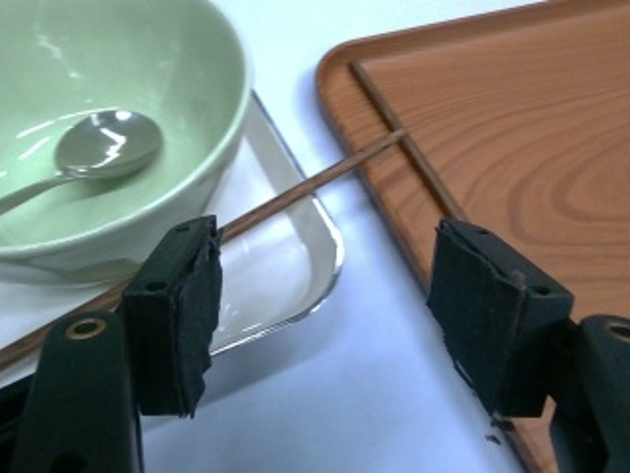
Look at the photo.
**I need to know if pixel (485,395) is closer than 4 cm to the camera. (yes/no)**
No

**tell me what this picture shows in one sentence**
a black two-fingered gripper is over a pale tabletop with a green bowl holding a spoon, a white tray, a brown wood-grain tray and two thin brown sticks that look like chopsticks.

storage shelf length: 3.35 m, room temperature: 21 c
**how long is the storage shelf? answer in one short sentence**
the storage shelf is 3.35 m long.

**Say the depth of the small metal tray at (304,267).**
Roughly 16.9 cm

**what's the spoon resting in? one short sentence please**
the spoon is resting in a light green bowl.

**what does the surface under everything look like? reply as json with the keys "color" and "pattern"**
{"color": "white", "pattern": "plain"}

